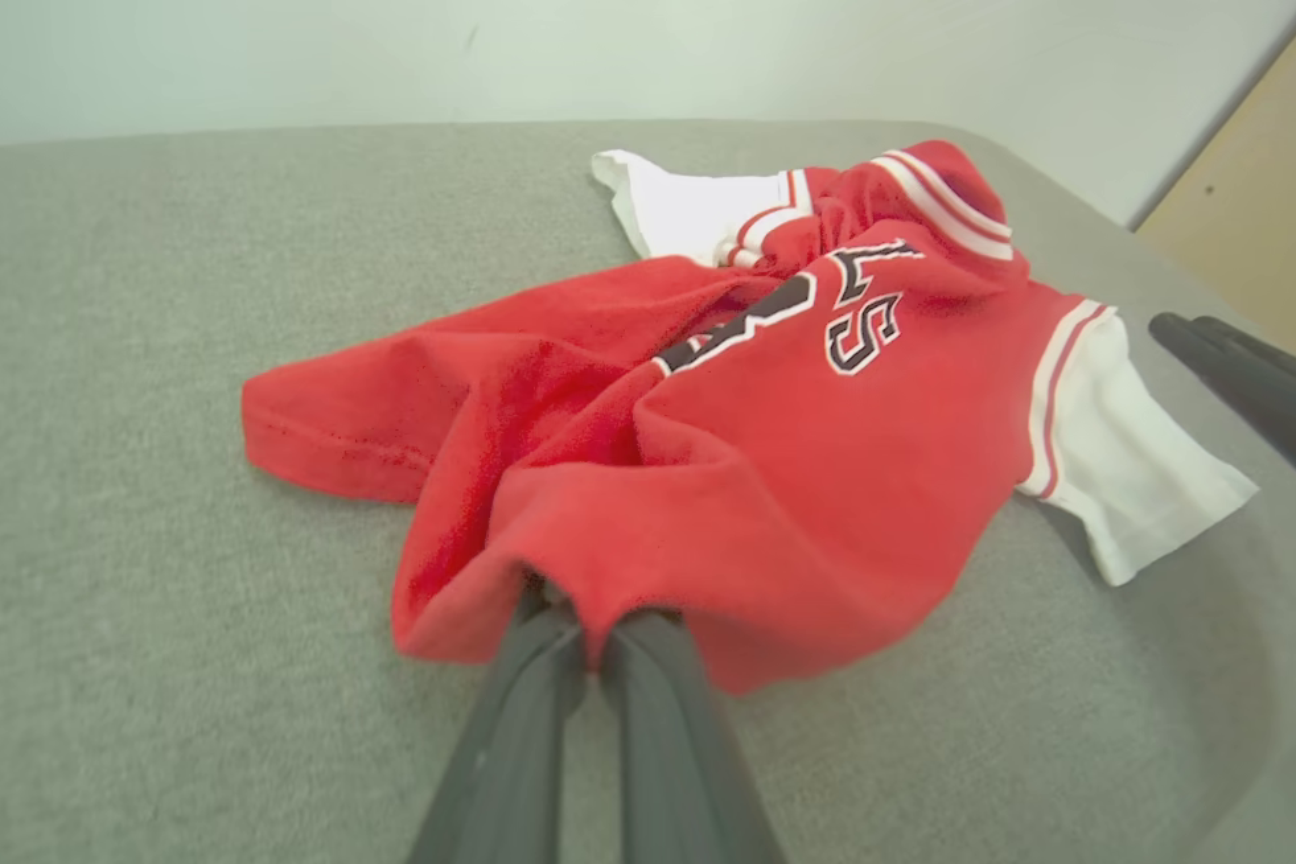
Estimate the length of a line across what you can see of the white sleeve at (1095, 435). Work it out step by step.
Actual size ~ 9.9 cm
Opposite edges: (1039, 366), (1184, 544)
Size in the image = sqrt((1184 - 1039)**2 + (544 - 366)**2) = 230 px
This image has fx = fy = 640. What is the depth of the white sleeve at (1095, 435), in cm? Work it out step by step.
Distance from the camera = focal length * actual size / size in the image = 640 * 9.9 / 230 = 27.5 cm
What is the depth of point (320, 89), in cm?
47.1
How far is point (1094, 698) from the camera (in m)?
0.223
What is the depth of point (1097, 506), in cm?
26.3
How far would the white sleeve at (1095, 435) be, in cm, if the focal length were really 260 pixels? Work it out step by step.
Distance from the camera = focal length * actual size / size in the image = 260 * 9.9 / 230 = 11.2 cm
